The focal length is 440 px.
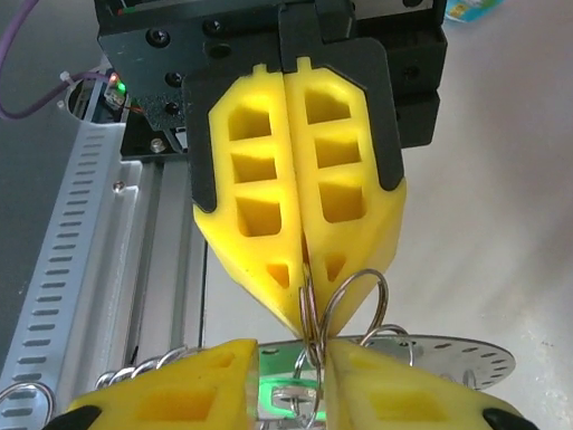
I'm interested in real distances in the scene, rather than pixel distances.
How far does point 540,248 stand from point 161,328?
0.283 m

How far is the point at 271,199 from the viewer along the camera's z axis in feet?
0.340

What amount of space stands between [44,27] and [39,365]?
423 mm

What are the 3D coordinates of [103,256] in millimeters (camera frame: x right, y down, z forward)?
(-141, 32, 337)

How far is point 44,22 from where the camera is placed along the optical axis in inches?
20.74

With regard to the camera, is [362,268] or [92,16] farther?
[92,16]

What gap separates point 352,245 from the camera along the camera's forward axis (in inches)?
3.93

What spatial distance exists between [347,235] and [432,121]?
0.074 metres

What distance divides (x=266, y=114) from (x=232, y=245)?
34 millimetres

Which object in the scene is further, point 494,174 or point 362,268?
point 494,174

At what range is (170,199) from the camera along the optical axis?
0.367 meters

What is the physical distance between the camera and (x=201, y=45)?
0.407ft

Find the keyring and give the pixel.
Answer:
(349, 295)

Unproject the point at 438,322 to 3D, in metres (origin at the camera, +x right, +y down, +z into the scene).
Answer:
(0.103, 0.073, 0.299)

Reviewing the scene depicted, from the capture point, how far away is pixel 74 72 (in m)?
0.468

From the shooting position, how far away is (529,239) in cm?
33.3

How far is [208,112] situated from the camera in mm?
110

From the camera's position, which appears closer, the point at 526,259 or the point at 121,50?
the point at 121,50
